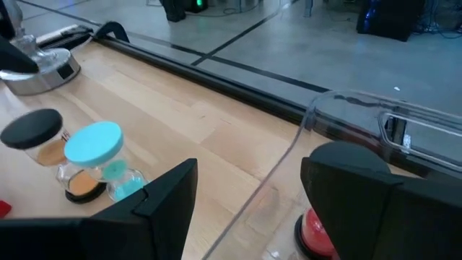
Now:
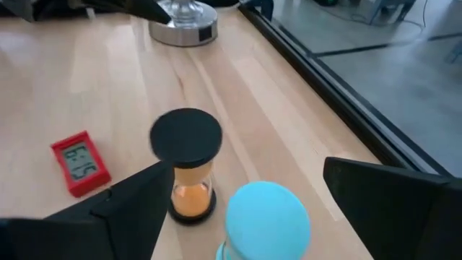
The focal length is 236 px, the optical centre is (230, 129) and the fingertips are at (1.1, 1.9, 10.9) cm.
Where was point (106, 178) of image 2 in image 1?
[7, 208]
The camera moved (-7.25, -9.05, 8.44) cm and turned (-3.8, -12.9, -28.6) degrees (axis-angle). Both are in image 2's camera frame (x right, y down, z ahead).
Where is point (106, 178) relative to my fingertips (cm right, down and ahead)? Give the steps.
In image 1: (7, 208)
Lens distortion: small
With the camera's turn undone = (7, 208) rotated by (3.8, 12.9, 28.6) degrees = (86, 96)
Shift in y = 96 - 178 = -82 px
Pixels from centre = 96 - 129 = -33 px
Depth = (focal length * move down - pixels from centre * move ahead) / shift = (236 * (-9.05) - (-33) * 8.44) / (-82) = (-2135.8 - (-278.52)) / (-82) = -1857.28 / (-82) = 22.6 cm
Right of the camera = (x - centre x) * depth / focal length = (106 - 230) * 22.6 / 236 = -11.9 cm
Down from the camera = (y - centre y) * depth / focal length = (178 - 129) * 22.6 / 236 = 4.7 cm
From the fingertips = (right, down, depth) - fingertips = (-11.9, 4.7, 22.6) - (1.1, 1.9, 10.9) = (-13.0, 2.8, 11.7) cm
Between the fingers? no
